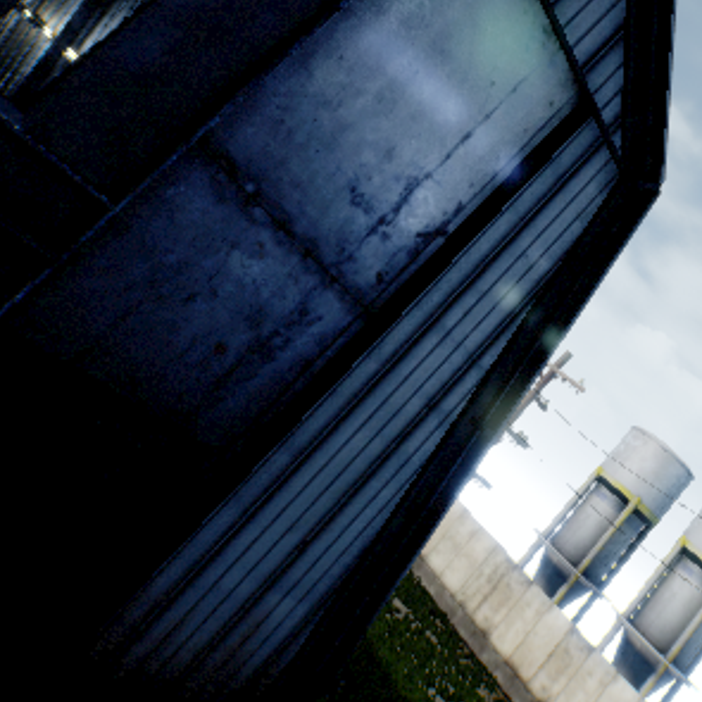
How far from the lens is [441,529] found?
3673 centimetres

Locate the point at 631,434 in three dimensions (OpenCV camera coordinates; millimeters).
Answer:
(15022, 4488, 39672)

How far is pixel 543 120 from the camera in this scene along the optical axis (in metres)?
10.2

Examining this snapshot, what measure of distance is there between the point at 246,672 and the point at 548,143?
30.1ft

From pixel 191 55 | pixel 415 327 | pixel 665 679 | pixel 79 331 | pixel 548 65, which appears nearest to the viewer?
pixel 191 55

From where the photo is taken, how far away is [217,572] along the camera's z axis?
455 inches

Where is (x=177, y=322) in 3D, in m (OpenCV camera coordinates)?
(-1.87, -0.38, 9.20)

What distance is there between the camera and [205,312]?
9.31 meters

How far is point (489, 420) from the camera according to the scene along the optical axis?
12.8 metres

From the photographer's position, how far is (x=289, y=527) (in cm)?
1182

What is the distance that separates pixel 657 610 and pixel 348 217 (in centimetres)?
3234

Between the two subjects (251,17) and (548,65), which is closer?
(251,17)

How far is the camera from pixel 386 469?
1229cm

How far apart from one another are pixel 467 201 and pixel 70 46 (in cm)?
2953

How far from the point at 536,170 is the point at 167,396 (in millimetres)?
5634

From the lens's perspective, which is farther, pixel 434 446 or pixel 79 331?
pixel 434 446

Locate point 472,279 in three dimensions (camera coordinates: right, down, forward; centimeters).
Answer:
(181, -107, 1115)

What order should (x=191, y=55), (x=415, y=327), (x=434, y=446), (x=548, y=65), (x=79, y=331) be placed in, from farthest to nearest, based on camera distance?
(x=434, y=446), (x=415, y=327), (x=548, y=65), (x=79, y=331), (x=191, y=55)

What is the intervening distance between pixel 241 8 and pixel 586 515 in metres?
36.4

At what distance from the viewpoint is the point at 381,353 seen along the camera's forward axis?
11.0 m

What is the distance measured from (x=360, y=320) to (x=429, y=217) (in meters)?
1.66

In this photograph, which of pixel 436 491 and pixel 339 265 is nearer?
pixel 339 265

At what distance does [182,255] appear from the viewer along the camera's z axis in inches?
346
